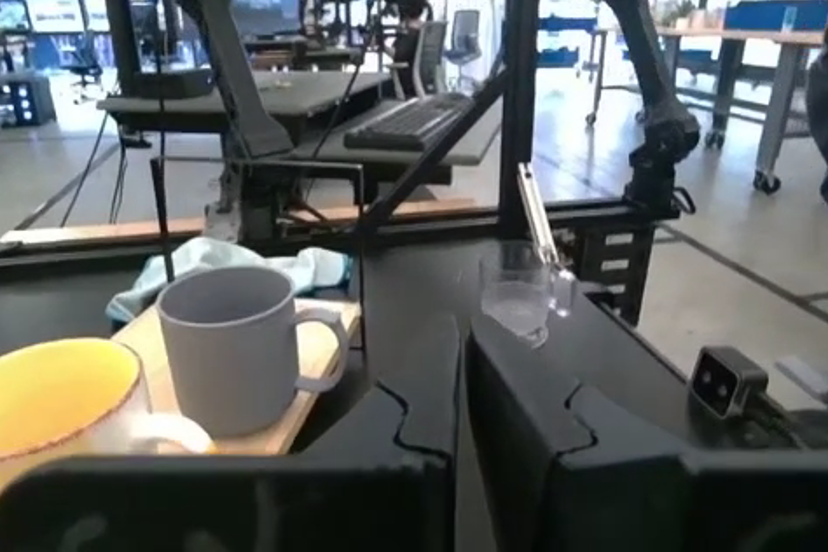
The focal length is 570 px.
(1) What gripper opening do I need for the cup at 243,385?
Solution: 10.8 cm.
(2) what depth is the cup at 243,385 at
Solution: 34.8 cm.
